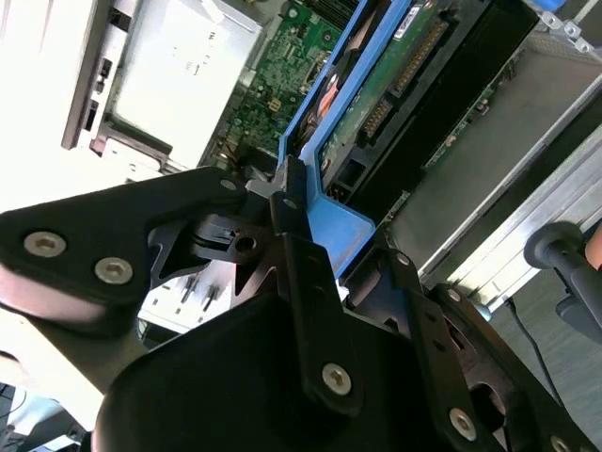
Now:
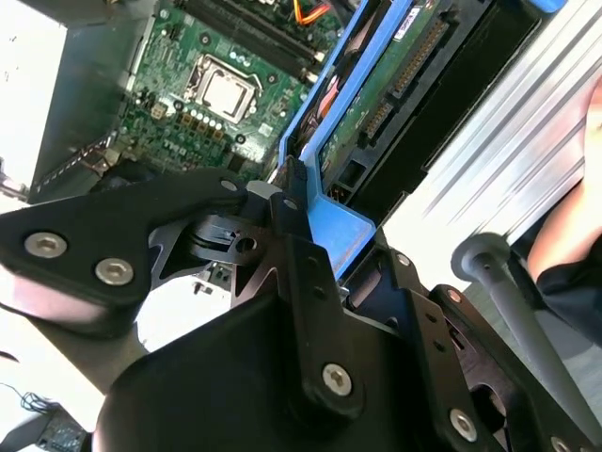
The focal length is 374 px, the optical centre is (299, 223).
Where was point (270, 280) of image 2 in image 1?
on the gripper
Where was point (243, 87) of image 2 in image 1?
hidden
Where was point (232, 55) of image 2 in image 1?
hidden
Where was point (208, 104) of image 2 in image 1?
hidden
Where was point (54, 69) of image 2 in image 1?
[240, 63]
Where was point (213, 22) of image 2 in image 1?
[338, 20]
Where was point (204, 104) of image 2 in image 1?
hidden
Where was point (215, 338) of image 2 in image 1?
on the gripper
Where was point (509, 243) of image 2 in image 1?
[582, 231]
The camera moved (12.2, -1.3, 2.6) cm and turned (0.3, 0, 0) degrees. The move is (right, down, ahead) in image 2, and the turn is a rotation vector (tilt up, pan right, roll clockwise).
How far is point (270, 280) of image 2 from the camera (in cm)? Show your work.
Match in image 1: it moves with the camera, so can't triangulate
Depth by eye ≈ 9.2 cm
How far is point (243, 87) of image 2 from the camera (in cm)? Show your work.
Match in image 1: hidden, so can't triangulate
Depth by eye ≈ 38.6 cm
